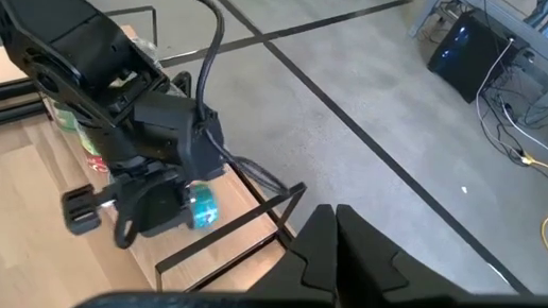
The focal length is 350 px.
<question>What's the camera depth reading for the point at 428,198? Reply in plain English.</question>
<answer>The point at 428,198 lies at roughly 6.3ft from the camera.</answer>
<question>Which is nearest the camera out of the point at 254,31 and the point at 439,269? Reply in plain English.</question>
<answer>Between the point at 439,269 and the point at 254,31, the nearer to the camera turns out to be the point at 439,269.</answer>
<question>Tell me if the point at 15,186 is farther away than the point at 521,51.</question>
<answer>no</answer>
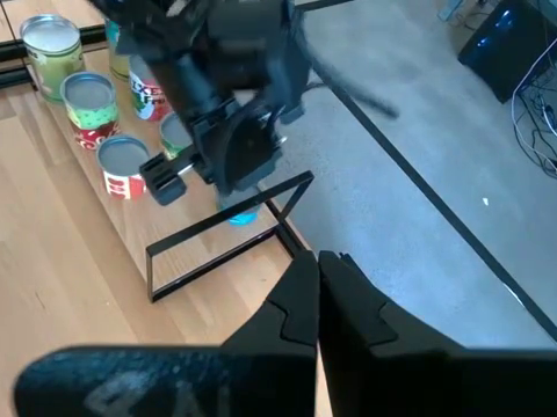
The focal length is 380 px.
<question>What's the camera depth reading for the point at 543,239? Reply in plain English.</question>
<answer>The point at 543,239 lies at roughly 6.7ft from the camera.</answer>
<question>Which is nearest the camera out of the point at 489,265 and the point at 248,175? Reply in plain English.</question>
<answer>Between the point at 248,175 and the point at 489,265, the nearer to the camera turns out to be the point at 248,175.</answer>
<question>Tell me if the point at 19,108 is farther away than the point at 441,183.</question>
<answer>no</answer>
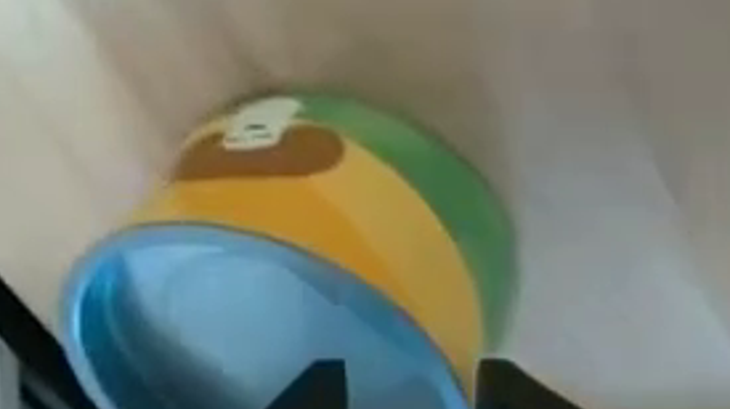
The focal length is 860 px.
<question>What's the camera depth reading for the point at 649,235? Reply in plain English.</question>
<answer>The point at 649,235 lies at roughly 0.4ft from the camera.</answer>
<question>Which is nearest the camera out of the point at 298,155 and the point at 30,383? Reply in plain English.</question>
<answer>Between the point at 30,383 and the point at 298,155, the nearer to the camera turns out to be the point at 298,155.</answer>
<question>Tell me if the point at 165,41 is farther away than the point at 641,81.</question>
<answer>yes</answer>
